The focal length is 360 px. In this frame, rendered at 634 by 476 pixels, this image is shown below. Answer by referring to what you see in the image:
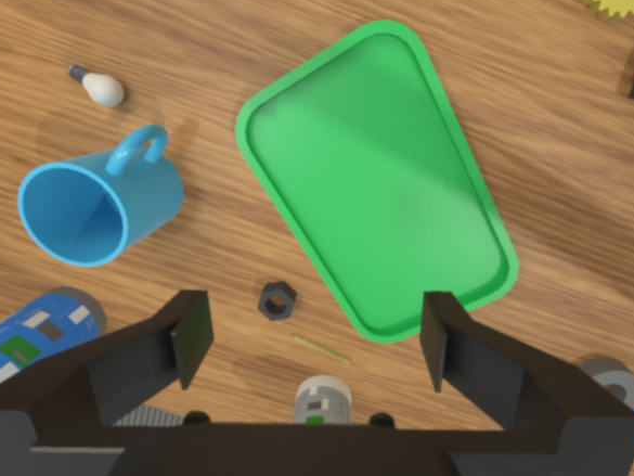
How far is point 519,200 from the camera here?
296mm

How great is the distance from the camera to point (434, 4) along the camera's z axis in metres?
0.249

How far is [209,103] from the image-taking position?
292mm

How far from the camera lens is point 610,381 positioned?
0.333 m

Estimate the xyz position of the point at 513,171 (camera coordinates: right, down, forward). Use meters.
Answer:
(0.164, -0.055, 0.287)

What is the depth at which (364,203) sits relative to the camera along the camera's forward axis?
30.7cm

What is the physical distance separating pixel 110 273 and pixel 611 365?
49.6 centimetres

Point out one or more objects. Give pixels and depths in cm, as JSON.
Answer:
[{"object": "nut", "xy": [273, 308], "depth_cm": 35.1}, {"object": "tray", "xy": [378, 181], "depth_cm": 29.9}, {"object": "bulb", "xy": [98, 86], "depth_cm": 27.4}, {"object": "bottle", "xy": [15, 349], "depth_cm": 29.8}, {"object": "mug", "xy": [90, 210], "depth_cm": 30.7}]

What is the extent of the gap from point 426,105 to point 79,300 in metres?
0.365

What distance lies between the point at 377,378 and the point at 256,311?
0.147 meters

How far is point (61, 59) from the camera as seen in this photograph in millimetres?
291

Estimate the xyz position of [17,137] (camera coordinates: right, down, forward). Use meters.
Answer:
(-0.254, -0.087, 0.319)

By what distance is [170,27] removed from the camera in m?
0.274

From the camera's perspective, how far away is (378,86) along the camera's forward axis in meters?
0.271
